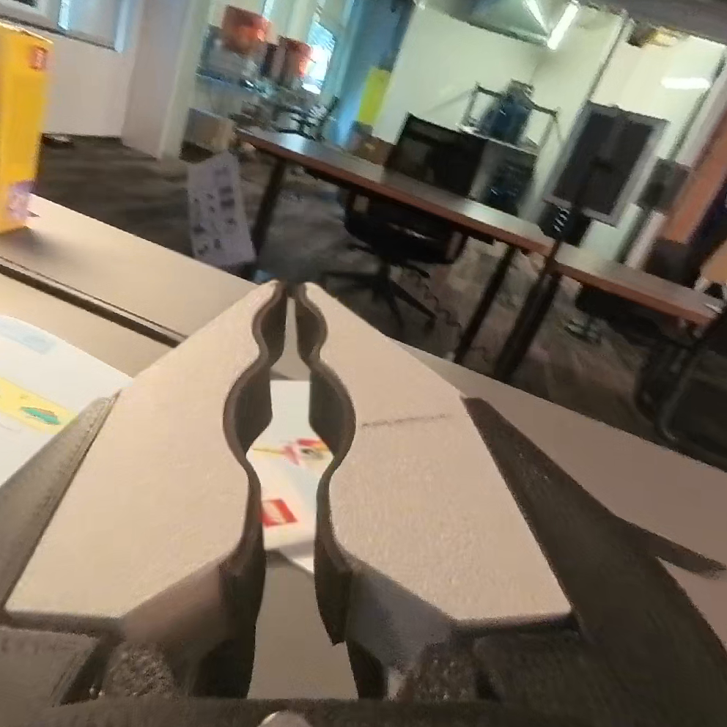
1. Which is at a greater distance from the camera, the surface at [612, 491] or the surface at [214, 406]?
the surface at [612, 491]
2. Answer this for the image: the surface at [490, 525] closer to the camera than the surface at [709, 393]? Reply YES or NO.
YES
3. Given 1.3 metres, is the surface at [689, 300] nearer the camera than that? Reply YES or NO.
NO
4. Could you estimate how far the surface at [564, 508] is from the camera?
around 0.082 metres
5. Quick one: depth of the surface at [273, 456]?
around 0.284 metres
